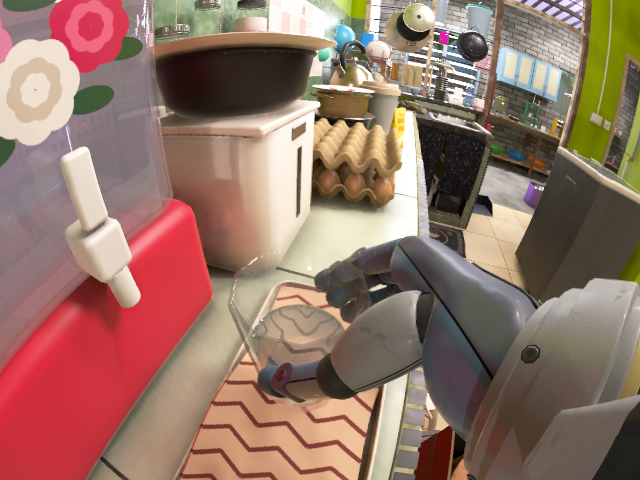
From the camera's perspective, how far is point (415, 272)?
92 mm

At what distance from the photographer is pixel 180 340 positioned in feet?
0.759

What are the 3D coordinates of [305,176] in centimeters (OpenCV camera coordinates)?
(-2.1, -9.1, 38.4)

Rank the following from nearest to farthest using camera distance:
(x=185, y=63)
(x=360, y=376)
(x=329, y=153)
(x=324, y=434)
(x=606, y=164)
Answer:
(x=360, y=376) < (x=324, y=434) < (x=185, y=63) < (x=329, y=153) < (x=606, y=164)

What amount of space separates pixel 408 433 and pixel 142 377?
9.03 inches

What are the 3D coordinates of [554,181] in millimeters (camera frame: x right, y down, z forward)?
(1467, -366, 1244)

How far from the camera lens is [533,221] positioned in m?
1.479

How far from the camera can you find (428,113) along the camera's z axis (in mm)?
1921

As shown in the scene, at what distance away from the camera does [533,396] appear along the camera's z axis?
29 mm

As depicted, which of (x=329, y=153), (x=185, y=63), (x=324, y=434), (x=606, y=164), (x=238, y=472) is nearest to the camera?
(x=238, y=472)

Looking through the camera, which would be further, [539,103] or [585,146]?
[539,103]

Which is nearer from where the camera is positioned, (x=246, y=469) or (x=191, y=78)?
(x=246, y=469)

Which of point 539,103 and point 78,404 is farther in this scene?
point 539,103

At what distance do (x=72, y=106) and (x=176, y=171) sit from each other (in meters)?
0.176

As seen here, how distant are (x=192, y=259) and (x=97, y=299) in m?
0.103

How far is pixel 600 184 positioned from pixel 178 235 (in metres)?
1.604

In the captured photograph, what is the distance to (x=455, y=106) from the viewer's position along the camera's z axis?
195.0 cm

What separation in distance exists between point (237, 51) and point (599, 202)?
1.596 m

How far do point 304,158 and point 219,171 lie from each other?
14.1 centimetres

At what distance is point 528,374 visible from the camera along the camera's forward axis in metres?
0.035

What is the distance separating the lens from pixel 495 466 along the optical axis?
2.8cm

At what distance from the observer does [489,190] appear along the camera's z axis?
2.738 m

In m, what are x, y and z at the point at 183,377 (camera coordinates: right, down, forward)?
(-0.127, 0.128, 0.211)
